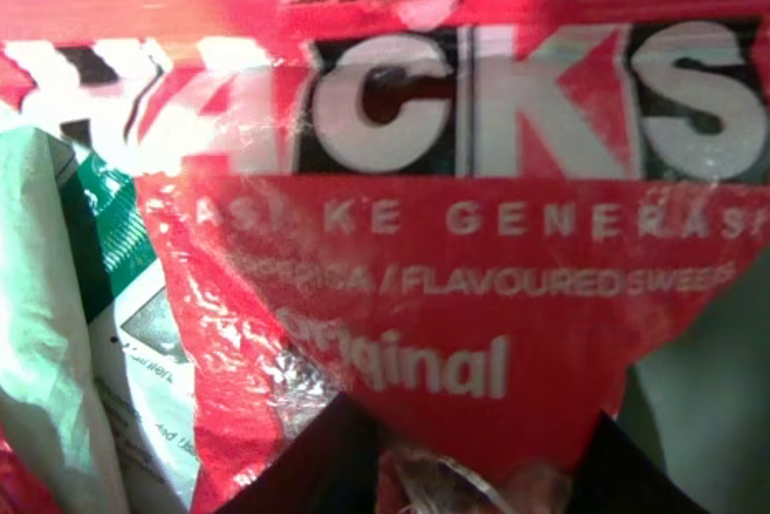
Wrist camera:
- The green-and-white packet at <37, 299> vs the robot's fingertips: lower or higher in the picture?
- higher
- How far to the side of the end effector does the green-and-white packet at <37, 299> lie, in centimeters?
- left: 7.0 centimeters
